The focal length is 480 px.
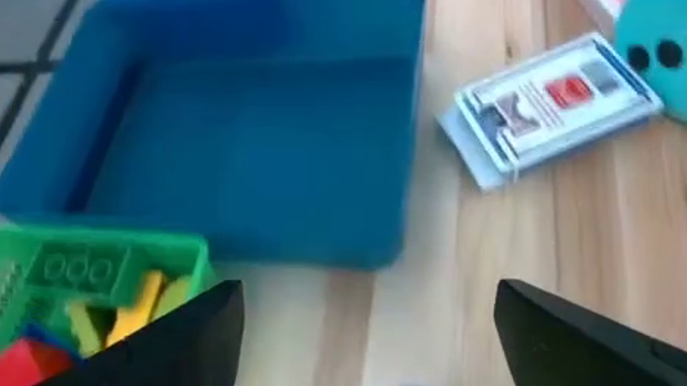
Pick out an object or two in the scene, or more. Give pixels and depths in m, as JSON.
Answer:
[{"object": "big blue bin", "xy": [227, 142], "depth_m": 0.354}]

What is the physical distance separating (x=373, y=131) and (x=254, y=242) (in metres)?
0.122

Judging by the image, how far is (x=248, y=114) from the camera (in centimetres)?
36.2

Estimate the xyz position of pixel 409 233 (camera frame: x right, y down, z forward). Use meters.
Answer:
(0.039, 0.025, 0.287)

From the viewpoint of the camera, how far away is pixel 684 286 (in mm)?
240

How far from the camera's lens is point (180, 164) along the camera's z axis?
1.158ft

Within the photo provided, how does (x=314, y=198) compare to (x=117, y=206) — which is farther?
(x=117, y=206)

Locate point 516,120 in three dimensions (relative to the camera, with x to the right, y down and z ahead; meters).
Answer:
(0.103, -0.043, 0.287)

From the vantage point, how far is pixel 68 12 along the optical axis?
2.071 m

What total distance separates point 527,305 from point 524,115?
0.219m

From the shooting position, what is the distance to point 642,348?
71 millimetres

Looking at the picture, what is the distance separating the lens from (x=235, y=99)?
0.373 m

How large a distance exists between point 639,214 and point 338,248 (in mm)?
166

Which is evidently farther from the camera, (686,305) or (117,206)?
(117,206)

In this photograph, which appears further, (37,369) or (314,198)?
(314,198)

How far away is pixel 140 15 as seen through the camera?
0.370 metres

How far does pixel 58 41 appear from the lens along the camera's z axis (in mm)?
1980

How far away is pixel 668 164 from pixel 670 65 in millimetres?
54
